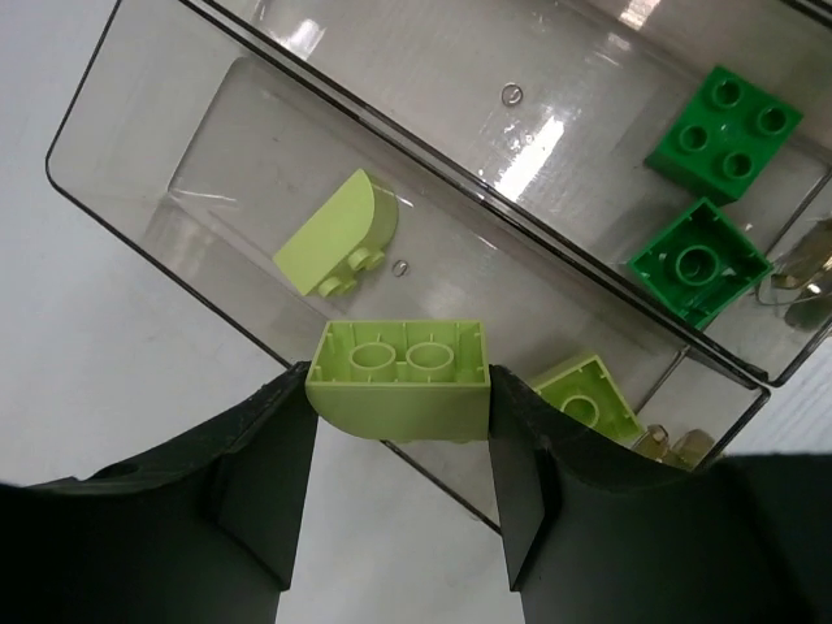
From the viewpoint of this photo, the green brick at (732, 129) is 6.3 inches away.
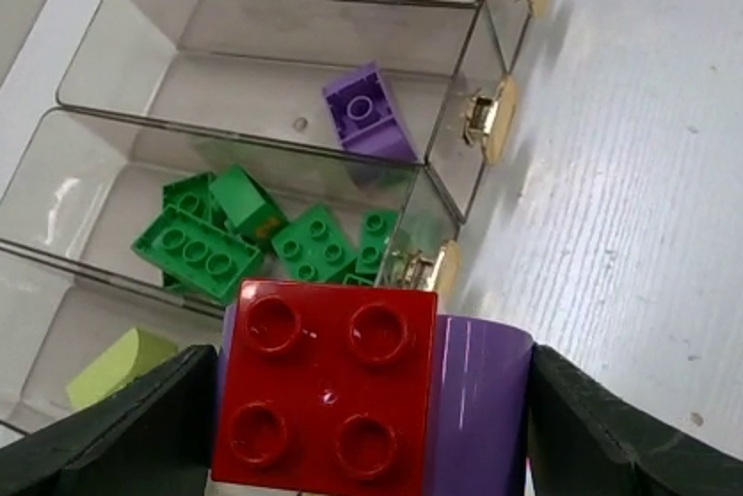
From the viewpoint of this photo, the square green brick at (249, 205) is 13.3 inches away.
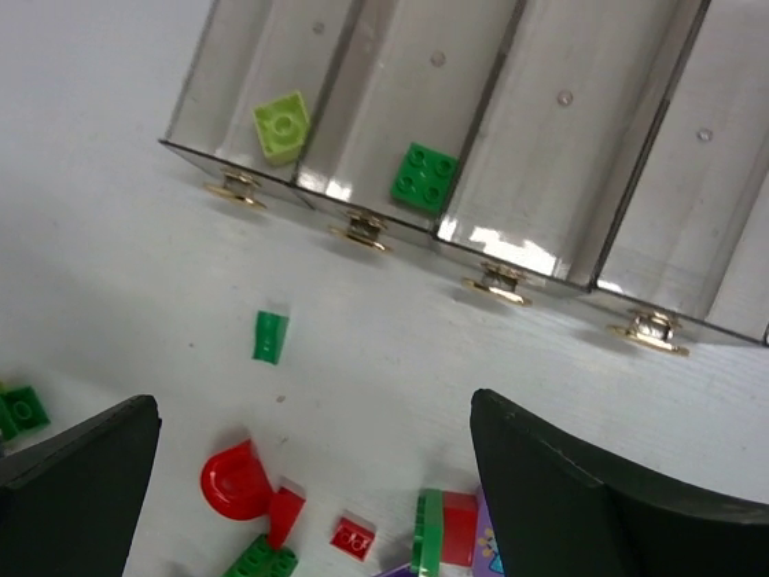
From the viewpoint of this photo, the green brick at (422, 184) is 12.2 inches away.
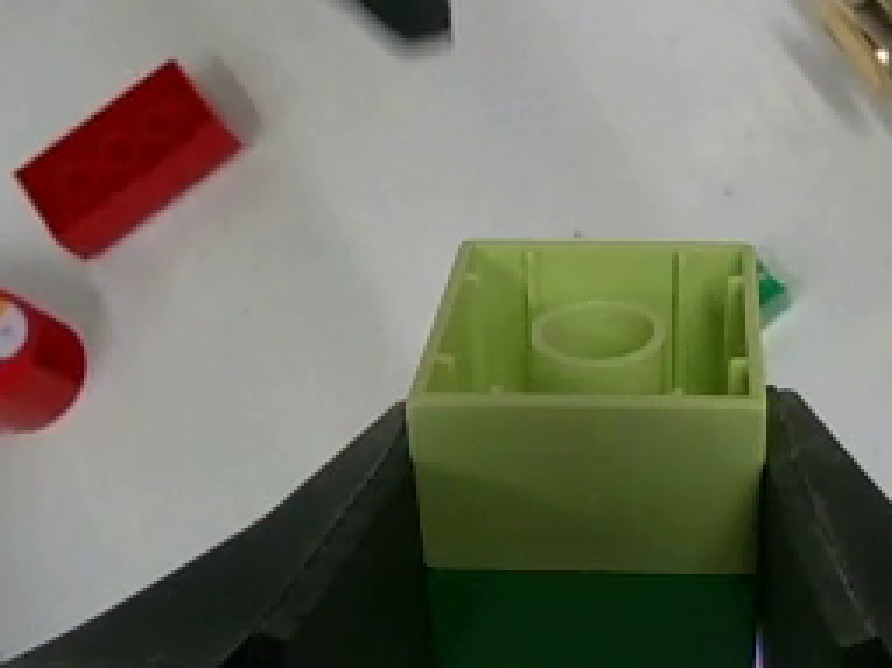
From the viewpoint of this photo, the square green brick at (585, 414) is 4.9 inches away.
